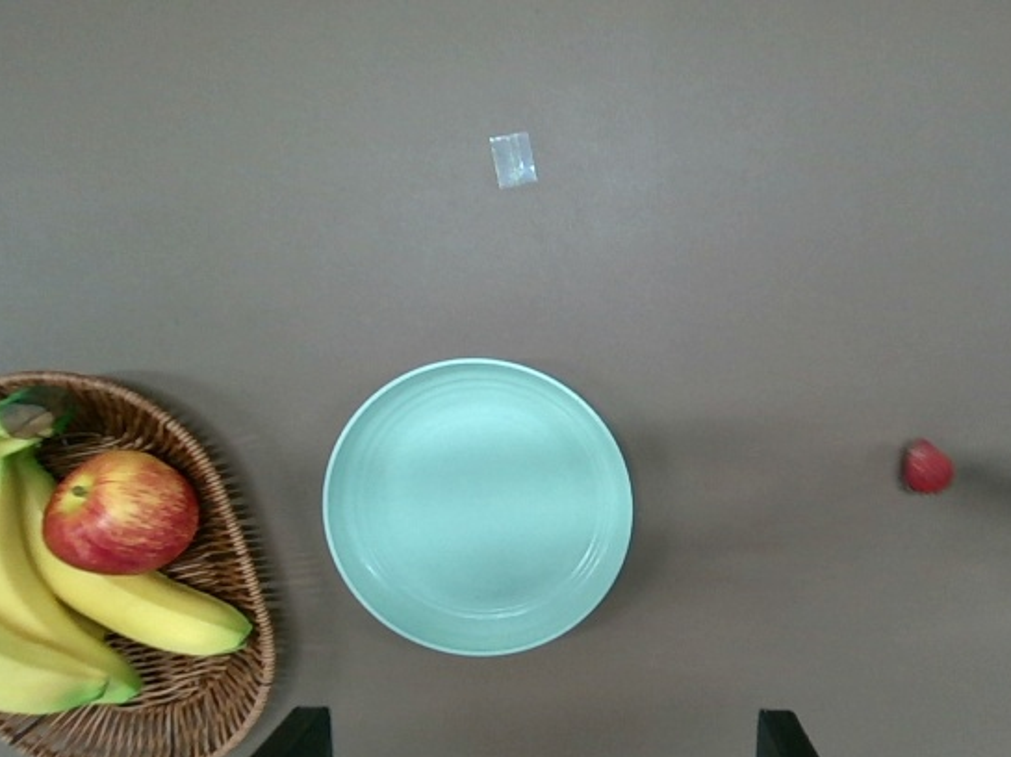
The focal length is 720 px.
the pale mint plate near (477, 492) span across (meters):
0.197
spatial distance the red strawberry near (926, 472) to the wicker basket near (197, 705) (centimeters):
52.0
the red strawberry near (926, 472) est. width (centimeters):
3.1
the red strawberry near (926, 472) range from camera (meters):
0.472
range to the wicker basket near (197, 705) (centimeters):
49.3
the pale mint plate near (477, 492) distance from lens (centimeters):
48.0
